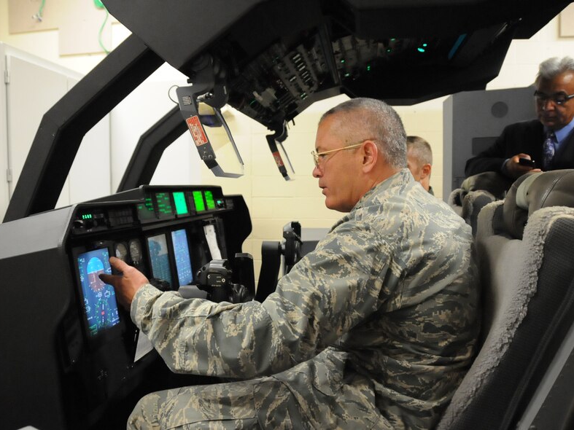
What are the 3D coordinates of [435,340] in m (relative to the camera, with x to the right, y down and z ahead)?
(0.32, 0.27, 1.00)

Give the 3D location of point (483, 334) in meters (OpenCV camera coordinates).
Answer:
(0.44, 0.27, 1.05)

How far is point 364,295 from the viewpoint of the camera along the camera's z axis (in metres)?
0.94

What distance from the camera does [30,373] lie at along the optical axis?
1.13 metres

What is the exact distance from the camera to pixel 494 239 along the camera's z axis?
3.59 feet

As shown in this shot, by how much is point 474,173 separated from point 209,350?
6.01 ft

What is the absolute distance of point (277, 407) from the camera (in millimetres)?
1024

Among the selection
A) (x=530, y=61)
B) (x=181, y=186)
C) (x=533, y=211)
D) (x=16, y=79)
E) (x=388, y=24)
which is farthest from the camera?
(x=530, y=61)

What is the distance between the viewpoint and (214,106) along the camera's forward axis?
4.51 ft

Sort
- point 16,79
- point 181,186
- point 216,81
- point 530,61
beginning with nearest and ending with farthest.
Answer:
point 216,81 → point 181,186 → point 16,79 → point 530,61

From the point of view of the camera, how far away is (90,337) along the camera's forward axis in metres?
1.25

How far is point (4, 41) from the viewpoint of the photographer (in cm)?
403

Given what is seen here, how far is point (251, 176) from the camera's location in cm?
371

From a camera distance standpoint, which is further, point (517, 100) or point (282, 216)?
point (282, 216)

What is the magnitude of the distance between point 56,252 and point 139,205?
0.59m

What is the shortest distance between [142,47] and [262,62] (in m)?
0.44

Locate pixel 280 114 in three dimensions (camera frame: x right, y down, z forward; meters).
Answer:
(-0.03, -0.52, 2.36)

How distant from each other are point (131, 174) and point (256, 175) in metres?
1.38

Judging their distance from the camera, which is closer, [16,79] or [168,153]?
[16,79]

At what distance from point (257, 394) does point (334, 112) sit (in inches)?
29.0

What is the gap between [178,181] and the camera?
12.3 ft

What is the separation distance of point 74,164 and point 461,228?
282 centimetres

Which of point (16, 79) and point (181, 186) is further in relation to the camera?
point (16, 79)
